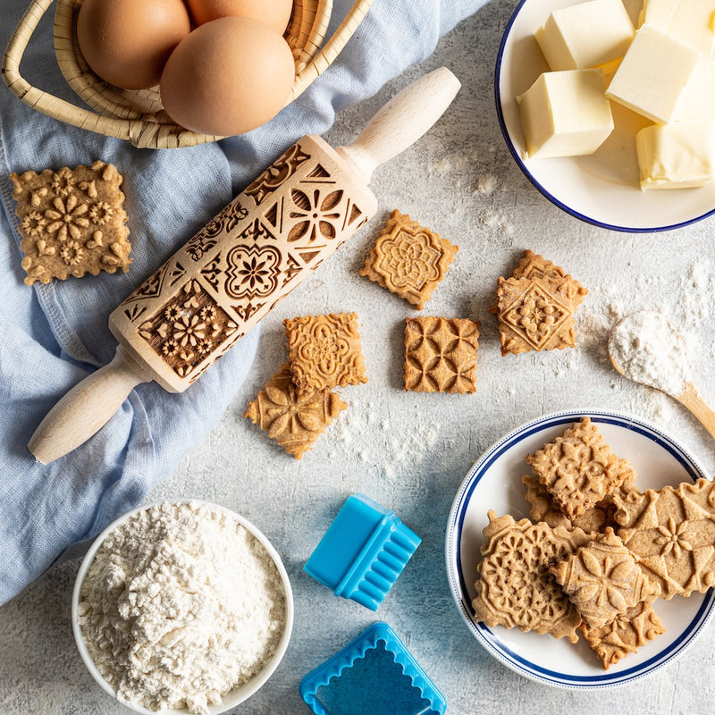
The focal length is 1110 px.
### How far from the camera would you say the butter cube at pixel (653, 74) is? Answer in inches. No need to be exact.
18

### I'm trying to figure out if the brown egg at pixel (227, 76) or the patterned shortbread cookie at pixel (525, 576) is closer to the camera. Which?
brown egg

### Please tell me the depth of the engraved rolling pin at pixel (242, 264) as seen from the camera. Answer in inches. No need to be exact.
18

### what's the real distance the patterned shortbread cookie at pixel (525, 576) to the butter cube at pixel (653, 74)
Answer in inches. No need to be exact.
9

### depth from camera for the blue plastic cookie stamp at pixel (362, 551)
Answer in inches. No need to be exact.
19

